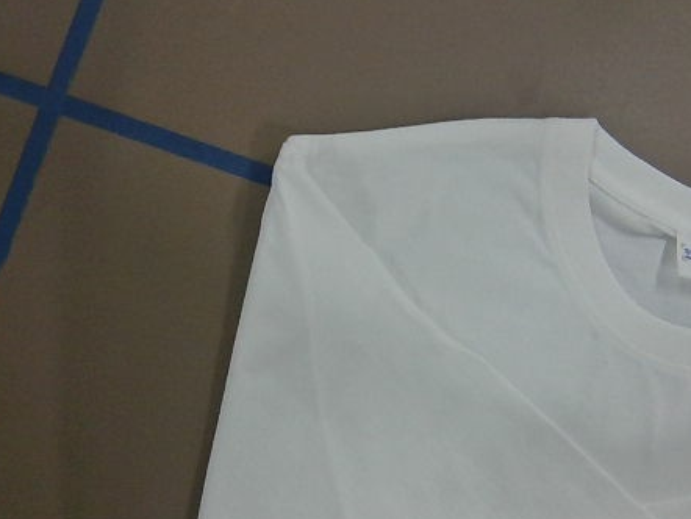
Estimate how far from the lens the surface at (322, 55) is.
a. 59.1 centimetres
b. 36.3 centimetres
b. 36.3 centimetres
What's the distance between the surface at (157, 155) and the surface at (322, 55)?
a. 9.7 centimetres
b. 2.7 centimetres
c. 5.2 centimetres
a. 9.7 centimetres
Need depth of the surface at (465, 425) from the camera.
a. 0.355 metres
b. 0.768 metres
a. 0.355 metres
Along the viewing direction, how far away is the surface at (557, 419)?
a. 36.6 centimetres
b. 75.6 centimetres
a. 36.6 centimetres
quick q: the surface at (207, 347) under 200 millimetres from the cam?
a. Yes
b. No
b. No
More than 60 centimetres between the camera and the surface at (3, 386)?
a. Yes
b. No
b. No
